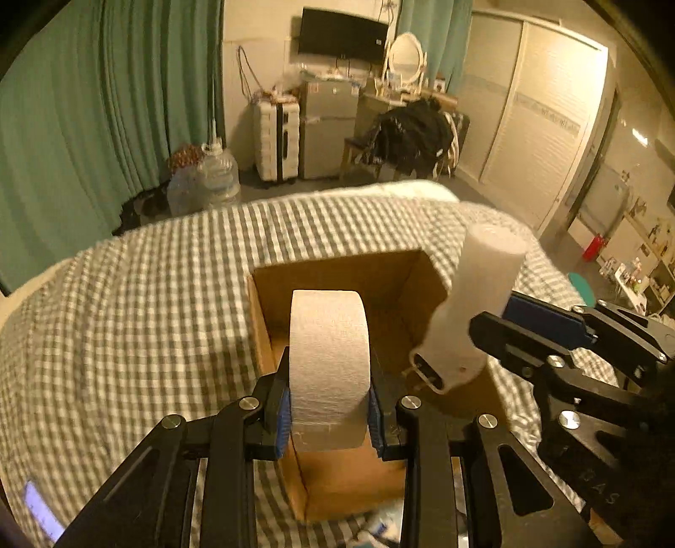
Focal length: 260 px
[request] Depth reading at the spot at column 360, row 296? Reply in plain English.
[reply] The spot at column 360, row 296 lies at roughly 30.0 cm from the camera.
[request] Taking the spot at column 260, row 135 as the reference, how far behind it is the spot at column 264, row 190 in depth? Reply in plain English.
[reply] How much farther the spot at column 264, row 190 is than the spot at column 260, row 135 from the camera: 29.7 cm.
[request] Length of the straight line joining the spot at column 238, row 216 and the spot at column 264, row 190? Reply in plain English.
[reply] From the spot at column 238, row 216 to the spot at column 264, row 190 it is 146.1 cm.
[request] Need depth of the spot at column 281, row 404 from the camera. Reply in plain English.
[reply] Along the camera's viewing axis, the spot at column 281, row 404 is 7.9 cm out.
[request] Using depth, how far is the spot at column 260, row 135 from the spot at column 281, row 404? Reply in plain English.
[reply] The spot at column 281, row 404 lies at a distance from the spot at column 260, row 135 of about 173.8 cm.
[request] I'd like to know how much farther the spot at column 466, row 161 is than the spot at column 249, row 425 from where the camera is. Reply in plain English.
[reply] From the camera, the spot at column 466, row 161 is more distant than the spot at column 249, row 425 by 209.9 cm.
[request] What is the distance between the camera and the spot at column 238, row 216? Reply in plain English.
[reply] The distance from the camera to the spot at column 238, row 216 is 41.1 cm.
